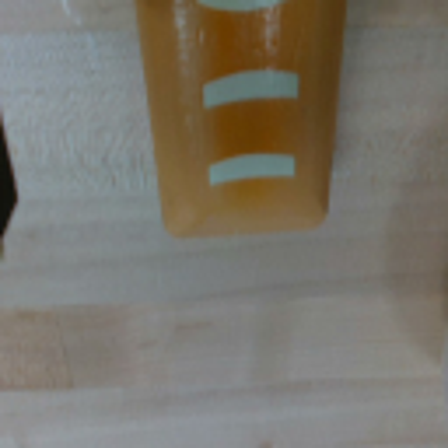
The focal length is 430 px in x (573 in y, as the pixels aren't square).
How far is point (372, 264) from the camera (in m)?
0.146
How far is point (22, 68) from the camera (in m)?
0.113
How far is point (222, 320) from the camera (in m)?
0.156
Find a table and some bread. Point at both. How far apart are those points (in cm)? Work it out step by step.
Table: at (229, 334), depth ≈ 15.9 cm
Bread: at (243, 113), depth ≈ 9.1 cm
Difference across the image ≈ 4.8 cm
Depth difference = 15.9 − 9.1 = 6.8 cm
Total distance = √(difference across the image² + depth difference²) = √(4.8² + 6.8²) = 8.3 cm
